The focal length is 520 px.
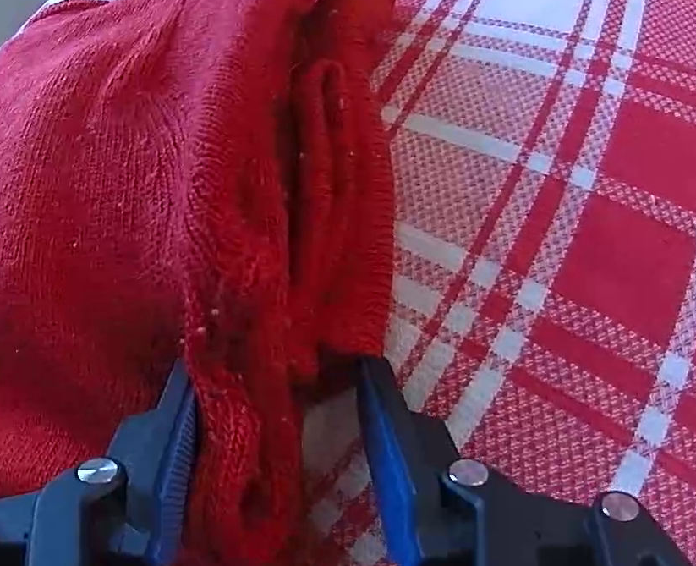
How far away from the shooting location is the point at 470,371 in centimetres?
11.4

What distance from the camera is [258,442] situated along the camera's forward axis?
0.104 metres

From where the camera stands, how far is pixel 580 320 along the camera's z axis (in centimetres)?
10.9

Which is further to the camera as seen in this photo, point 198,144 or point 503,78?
point 503,78

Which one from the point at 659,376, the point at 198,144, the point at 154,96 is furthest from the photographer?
the point at 154,96

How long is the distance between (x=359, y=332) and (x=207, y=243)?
0.135 feet

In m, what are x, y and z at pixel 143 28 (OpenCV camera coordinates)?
(-0.074, -0.094, 0.165)

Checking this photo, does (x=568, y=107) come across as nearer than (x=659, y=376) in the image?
No

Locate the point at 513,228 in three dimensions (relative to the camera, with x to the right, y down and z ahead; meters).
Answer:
(0.042, -0.013, 0.126)

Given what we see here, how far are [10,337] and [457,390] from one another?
0.388 ft

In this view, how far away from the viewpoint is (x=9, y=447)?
0.120 meters

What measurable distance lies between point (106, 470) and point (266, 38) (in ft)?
0.398

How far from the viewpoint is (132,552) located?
0.065 meters

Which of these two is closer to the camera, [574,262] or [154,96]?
[574,262]

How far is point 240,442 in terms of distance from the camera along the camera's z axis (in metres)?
0.100

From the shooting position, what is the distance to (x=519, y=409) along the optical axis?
106 mm

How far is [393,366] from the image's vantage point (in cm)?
12.1

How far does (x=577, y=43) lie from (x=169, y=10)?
0.480 ft

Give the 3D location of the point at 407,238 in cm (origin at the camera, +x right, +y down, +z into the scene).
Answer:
(1.6, -1.2, 13.7)

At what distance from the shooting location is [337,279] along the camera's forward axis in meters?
0.129

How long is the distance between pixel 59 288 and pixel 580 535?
0.436ft

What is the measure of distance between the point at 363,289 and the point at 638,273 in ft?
0.221

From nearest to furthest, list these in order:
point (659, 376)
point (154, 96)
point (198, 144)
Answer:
point (659, 376) → point (198, 144) → point (154, 96)
